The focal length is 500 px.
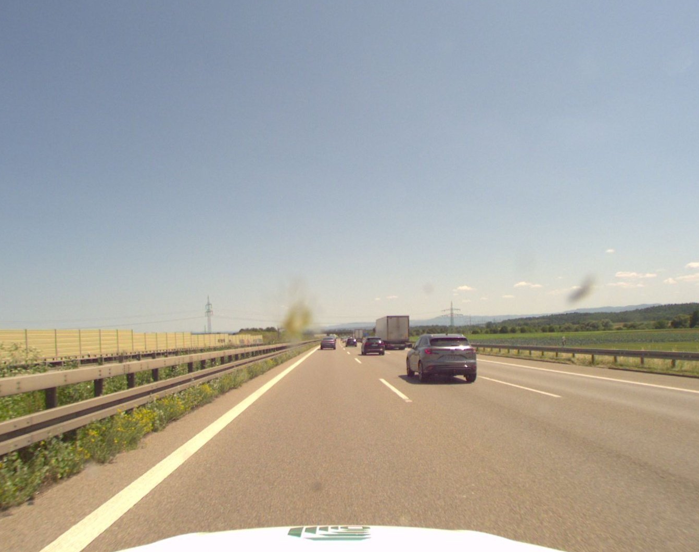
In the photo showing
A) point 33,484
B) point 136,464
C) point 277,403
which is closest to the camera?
point 33,484

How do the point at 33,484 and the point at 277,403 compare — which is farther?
the point at 277,403

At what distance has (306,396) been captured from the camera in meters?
12.9

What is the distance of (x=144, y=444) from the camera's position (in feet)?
22.8

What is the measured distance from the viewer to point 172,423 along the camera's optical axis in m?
8.82

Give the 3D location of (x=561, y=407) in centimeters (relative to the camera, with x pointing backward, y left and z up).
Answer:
(-1064, -442, -274)

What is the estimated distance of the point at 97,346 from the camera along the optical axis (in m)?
58.5

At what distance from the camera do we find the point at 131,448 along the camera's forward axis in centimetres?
668

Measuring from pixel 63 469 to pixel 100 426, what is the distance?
1.43 meters

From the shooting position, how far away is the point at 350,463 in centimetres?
593

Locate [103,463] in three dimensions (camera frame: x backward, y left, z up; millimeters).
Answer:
(-5929, 3091, -2310)

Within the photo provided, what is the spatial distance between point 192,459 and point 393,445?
2729 mm

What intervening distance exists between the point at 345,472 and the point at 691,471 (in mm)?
3797

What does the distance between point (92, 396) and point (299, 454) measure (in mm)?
3901

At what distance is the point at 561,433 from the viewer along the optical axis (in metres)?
7.82

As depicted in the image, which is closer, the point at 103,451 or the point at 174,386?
the point at 103,451

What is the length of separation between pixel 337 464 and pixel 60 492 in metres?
3.00

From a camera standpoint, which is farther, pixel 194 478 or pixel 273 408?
pixel 273 408

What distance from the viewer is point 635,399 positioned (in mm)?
11740

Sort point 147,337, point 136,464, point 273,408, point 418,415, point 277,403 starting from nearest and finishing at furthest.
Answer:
point 136,464 < point 418,415 < point 273,408 < point 277,403 < point 147,337

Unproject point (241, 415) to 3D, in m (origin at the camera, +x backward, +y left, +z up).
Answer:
(-9.71, 2.18, -2.75)

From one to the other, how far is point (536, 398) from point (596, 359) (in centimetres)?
1562

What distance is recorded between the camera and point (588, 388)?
14232 millimetres
